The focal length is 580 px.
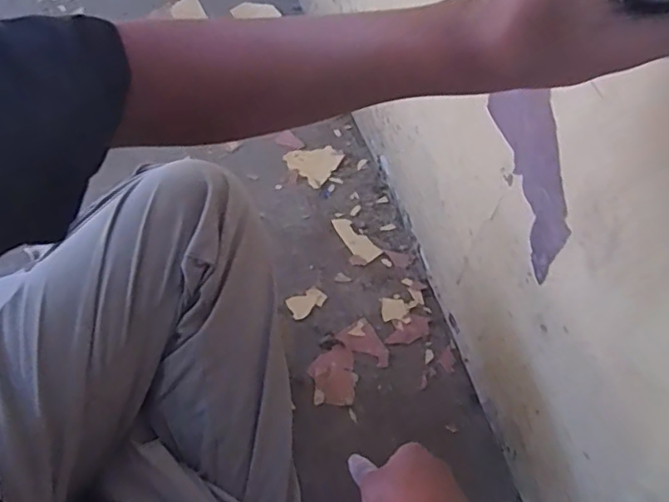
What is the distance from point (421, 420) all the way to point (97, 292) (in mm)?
404

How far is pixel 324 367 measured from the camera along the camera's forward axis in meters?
0.74

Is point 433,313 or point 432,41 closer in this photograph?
point 432,41

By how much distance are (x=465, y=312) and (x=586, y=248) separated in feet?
0.88

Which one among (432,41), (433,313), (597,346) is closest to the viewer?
(432,41)

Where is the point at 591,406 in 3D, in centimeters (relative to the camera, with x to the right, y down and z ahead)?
(21.5, 13.0, 48.5)

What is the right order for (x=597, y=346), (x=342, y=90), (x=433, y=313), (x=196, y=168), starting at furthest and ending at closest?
(x=433, y=313) → (x=196, y=168) → (x=597, y=346) → (x=342, y=90)

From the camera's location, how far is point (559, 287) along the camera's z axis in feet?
1.62

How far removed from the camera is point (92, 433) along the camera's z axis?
1.697 feet

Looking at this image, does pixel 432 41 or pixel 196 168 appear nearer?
pixel 432 41

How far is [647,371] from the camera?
40.5 cm

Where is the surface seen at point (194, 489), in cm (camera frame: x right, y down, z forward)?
(-12.7, 21.5, 52.4)

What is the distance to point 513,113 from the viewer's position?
49.1 centimetres

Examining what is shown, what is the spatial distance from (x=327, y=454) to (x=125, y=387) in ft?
0.87

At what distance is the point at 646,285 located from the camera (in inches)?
15.20

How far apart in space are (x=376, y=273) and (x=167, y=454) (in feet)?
1.21

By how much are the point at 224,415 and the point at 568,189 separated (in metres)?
0.36

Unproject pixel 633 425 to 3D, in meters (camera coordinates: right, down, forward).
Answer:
(0.224, 0.131, 0.433)

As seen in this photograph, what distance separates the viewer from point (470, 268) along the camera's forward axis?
2.127 feet

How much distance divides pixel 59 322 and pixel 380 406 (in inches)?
15.06

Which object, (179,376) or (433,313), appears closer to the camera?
(179,376)

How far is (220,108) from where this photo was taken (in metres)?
0.36

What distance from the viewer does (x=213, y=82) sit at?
346 millimetres
